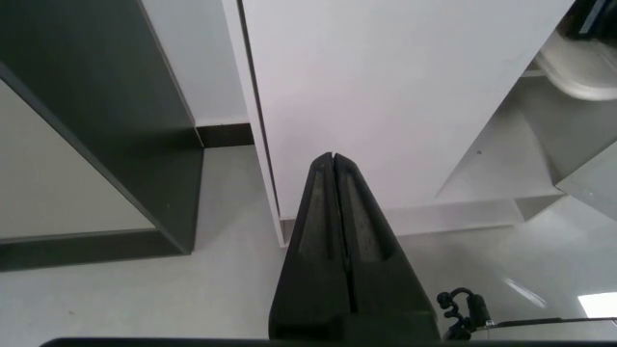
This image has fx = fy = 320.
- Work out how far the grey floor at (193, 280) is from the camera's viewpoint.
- 0.547 meters
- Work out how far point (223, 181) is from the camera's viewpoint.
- 0.654 meters
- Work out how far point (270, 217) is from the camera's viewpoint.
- 0.613 meters
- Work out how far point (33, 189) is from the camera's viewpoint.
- 0.345 meters
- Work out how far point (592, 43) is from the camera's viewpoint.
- 0.342 meters
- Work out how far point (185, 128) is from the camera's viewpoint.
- 0.589 meters
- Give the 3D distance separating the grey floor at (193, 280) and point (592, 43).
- 0.639 meters
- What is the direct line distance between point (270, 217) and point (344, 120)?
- 0.359 meters
